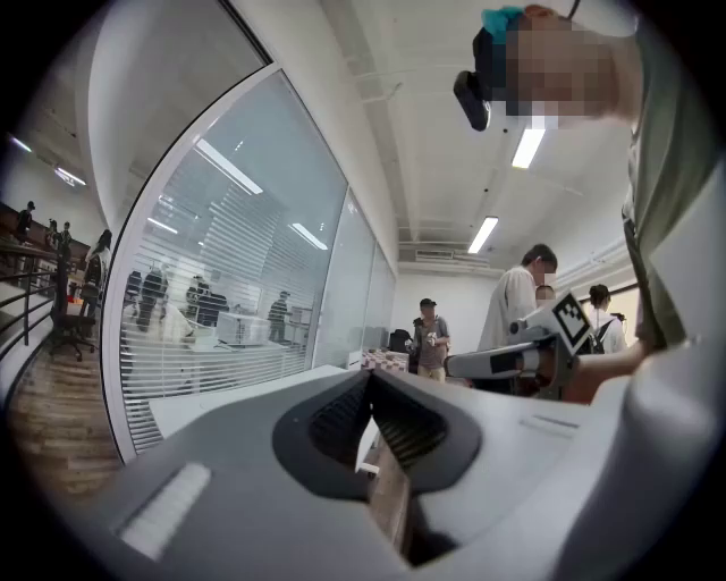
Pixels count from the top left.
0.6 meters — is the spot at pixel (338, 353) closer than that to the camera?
No
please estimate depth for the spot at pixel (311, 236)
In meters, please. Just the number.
1.063
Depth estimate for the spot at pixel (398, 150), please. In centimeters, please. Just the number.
192.7
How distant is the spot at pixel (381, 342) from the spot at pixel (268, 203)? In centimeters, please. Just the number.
299.3
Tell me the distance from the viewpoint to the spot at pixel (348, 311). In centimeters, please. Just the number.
171.4
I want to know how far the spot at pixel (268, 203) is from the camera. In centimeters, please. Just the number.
70.9
